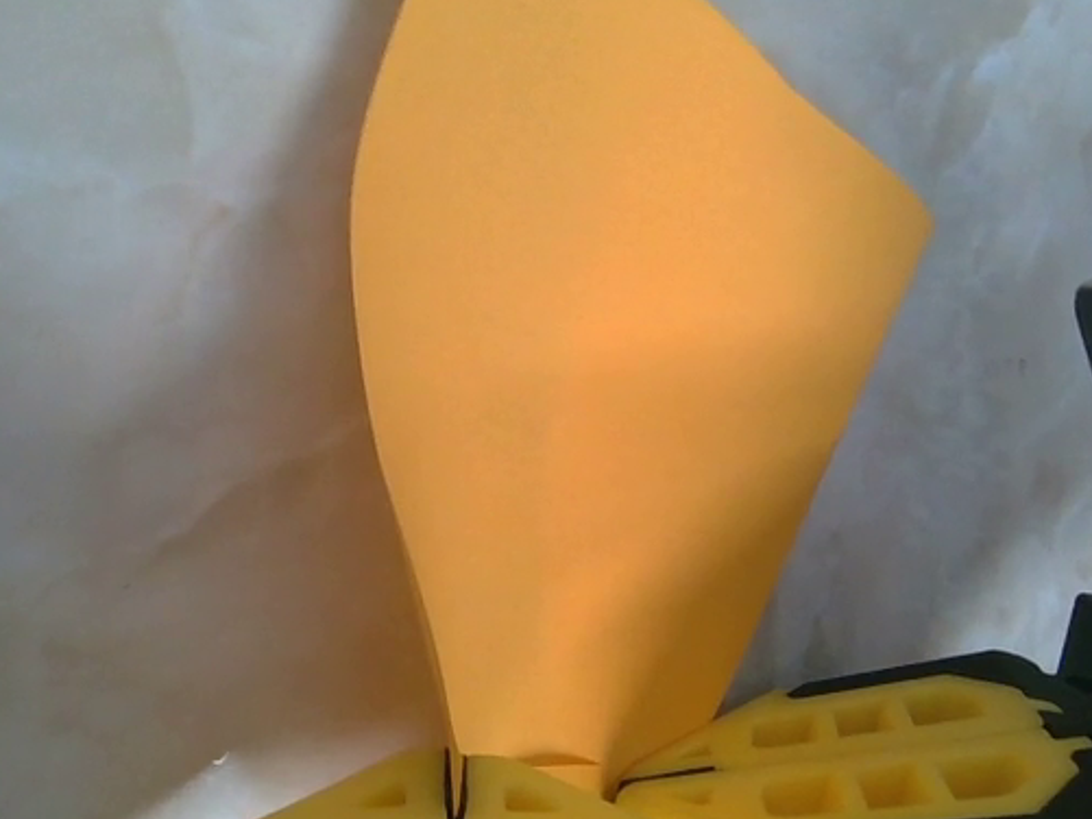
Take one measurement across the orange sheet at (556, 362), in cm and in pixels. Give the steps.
True size ~ 10.3 cm
Edges: (432, 641), (715, 11)
Apparent size = sqrt((715 - 432)**2 + (641 - 11)**2) = 691 px
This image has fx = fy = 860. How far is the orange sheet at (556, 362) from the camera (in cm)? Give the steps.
Depth = focal length * true size / apparent size = 860 * 10.3 / 691 = 12.8 cm
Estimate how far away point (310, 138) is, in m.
0.10
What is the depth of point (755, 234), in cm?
14.0
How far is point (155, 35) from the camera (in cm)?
8.8
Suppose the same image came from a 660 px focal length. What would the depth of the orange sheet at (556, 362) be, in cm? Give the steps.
Depth = focal length * true size / apparent size = 660 * 10.3 / 691 = 9.8 cm
